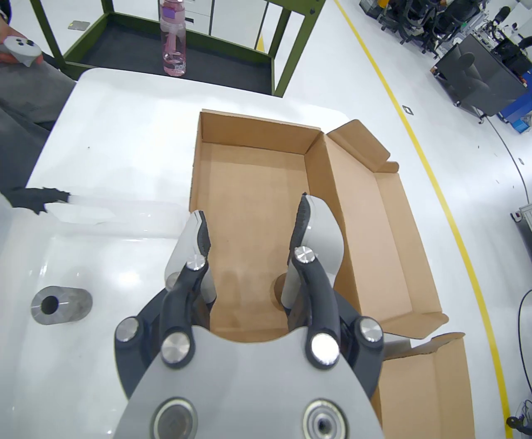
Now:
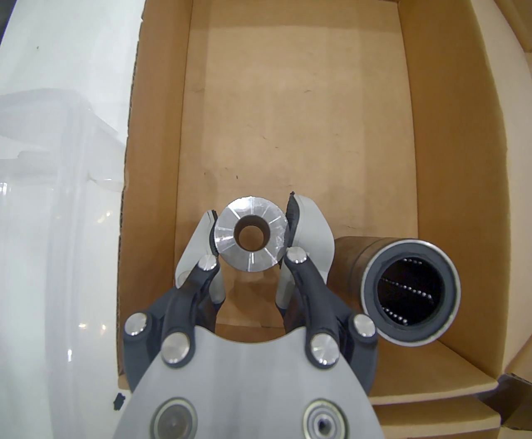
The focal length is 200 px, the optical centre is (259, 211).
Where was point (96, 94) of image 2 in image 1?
[137, 188]
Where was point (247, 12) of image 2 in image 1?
[231, 155]
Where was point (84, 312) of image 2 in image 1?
[113, 337]
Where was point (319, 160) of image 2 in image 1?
[269, 232]
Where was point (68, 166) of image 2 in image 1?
[113, 232]
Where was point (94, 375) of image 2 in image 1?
[116, 390]
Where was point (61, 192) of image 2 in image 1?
[105, 249]
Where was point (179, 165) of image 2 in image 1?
hidden
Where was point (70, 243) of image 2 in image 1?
[108, 285]
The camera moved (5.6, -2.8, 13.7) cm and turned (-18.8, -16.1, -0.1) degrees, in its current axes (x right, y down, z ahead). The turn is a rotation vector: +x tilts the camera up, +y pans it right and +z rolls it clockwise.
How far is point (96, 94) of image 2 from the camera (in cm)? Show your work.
In image 1: (137, 188)
Lens distortion: too large to triangulate
Estimated depth ~ 18.1 cm
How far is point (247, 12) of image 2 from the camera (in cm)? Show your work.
In image 1: (231, 155)
Lens distortion: too large to triangulate
Estimated depth ~ 17.7 cm
